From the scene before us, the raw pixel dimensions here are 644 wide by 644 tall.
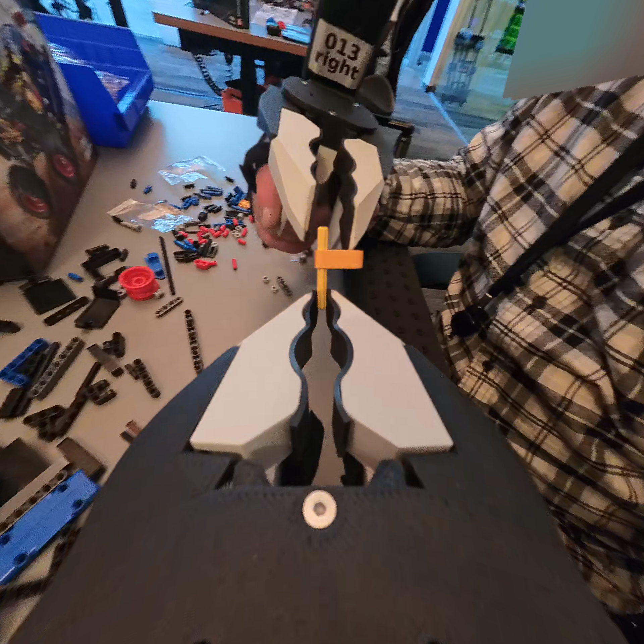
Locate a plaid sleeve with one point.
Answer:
(429, 201)

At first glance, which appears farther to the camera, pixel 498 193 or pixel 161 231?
pixel 161 231

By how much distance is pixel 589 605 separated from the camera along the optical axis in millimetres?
42

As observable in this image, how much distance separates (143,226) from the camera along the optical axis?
0.339 meters

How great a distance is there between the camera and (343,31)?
0.573 ft

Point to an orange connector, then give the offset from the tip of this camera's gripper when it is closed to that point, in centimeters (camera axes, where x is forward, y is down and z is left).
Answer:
(339,259), offset (-2.2, -1.4, -0.8)

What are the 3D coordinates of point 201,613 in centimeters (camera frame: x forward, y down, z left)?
(3.8, 4.1, 1.7)

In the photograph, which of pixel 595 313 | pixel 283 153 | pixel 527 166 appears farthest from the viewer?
pixel 527 166

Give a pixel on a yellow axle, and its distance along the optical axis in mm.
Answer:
(322,240), 129 mm

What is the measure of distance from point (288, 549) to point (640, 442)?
295 millimetres

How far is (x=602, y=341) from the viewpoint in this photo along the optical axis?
0.209 m

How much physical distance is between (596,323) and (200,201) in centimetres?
46.4

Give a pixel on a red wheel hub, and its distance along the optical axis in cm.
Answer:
(138, 282), 27.5 cm

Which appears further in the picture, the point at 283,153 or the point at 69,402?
the point at 69,402

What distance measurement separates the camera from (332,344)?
106 millimetres

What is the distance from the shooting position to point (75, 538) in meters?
0.168

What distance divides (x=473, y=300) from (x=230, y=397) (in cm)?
32.3

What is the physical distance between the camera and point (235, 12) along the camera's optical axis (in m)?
1.174

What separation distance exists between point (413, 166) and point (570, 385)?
0.294m

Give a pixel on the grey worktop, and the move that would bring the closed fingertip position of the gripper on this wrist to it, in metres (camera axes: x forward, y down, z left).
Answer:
(216, 146), offset (0.330, -0.297, 0.189)

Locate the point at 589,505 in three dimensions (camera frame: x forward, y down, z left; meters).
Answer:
(0.257, 0.175, -0.254)

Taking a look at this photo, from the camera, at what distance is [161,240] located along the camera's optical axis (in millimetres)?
326
